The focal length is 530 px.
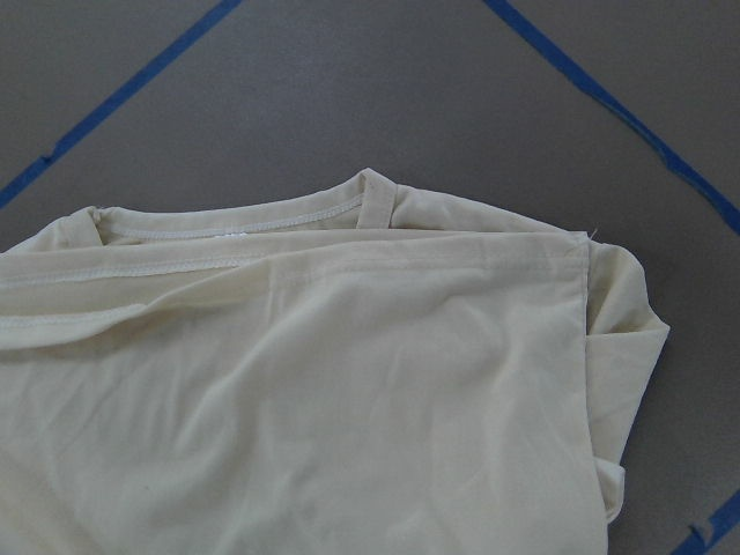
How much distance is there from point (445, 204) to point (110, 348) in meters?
0.206

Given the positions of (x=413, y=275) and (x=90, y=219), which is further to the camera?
(x=90, y=219)

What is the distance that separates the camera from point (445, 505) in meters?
0.264

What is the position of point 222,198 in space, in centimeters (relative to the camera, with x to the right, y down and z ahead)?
(-8.7, -4.5, 31.4)

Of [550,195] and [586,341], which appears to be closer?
[586,341]

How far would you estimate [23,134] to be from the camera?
334 mm

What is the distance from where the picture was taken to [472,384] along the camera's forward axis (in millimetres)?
273

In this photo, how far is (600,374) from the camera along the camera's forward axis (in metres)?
0.266

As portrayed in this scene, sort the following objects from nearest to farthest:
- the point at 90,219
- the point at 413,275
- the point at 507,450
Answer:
the point at 507,450, the point at 413,275, the point at 90,219

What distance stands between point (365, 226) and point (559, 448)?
15.1 cm

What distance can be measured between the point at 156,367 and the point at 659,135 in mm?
306

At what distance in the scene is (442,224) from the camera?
0.295 m

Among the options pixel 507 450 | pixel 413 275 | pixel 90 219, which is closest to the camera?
pixel 507 450

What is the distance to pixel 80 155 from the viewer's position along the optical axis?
328 millimetres

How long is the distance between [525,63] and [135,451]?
1.010 ft

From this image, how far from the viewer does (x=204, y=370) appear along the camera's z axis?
29.6 cm

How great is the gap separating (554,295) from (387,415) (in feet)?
0.348

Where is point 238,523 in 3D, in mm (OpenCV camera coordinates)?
(-69, 129, 279)

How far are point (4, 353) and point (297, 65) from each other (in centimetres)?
24.1

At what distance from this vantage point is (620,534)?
0.854 ft

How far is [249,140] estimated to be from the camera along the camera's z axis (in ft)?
1.044

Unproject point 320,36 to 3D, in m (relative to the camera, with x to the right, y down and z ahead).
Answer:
(-0.031, -0.146, 0.326)

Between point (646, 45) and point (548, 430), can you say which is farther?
point (646, 45)
